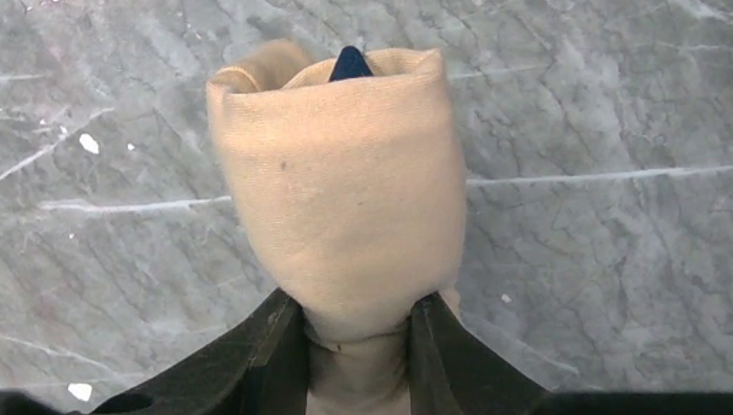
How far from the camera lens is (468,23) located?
22.0 centimetres

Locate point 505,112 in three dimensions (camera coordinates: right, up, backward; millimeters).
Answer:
(52, 35, -228)

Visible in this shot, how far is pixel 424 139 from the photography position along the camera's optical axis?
0.109 m

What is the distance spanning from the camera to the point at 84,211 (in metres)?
0.240

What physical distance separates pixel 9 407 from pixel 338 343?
92mm

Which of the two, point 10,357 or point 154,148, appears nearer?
point 154,148

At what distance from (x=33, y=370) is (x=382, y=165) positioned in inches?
8.71

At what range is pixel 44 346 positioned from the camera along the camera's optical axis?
0.841 feet

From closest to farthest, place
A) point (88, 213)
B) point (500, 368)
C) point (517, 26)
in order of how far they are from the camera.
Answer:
1. point (500, 368)
2. point (517, 26)
3. point (88, 213)

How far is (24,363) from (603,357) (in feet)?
0.792

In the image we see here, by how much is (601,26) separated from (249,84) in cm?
15.4

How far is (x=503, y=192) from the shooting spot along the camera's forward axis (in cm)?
23.6

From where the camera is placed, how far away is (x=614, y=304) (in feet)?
0.815

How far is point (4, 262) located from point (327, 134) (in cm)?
20.1

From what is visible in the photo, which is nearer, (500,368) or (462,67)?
(500,368)

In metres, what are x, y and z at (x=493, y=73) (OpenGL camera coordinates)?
(0.047, 0.049, -0.225)

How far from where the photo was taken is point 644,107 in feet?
0.745

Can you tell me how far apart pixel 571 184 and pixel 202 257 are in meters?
0.147

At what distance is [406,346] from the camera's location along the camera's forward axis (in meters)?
0.128

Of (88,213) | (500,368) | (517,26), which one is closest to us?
(500,368)

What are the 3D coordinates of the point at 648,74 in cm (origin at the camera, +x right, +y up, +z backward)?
(10.4, 4.9, -22.4)

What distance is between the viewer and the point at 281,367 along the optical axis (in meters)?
0.098
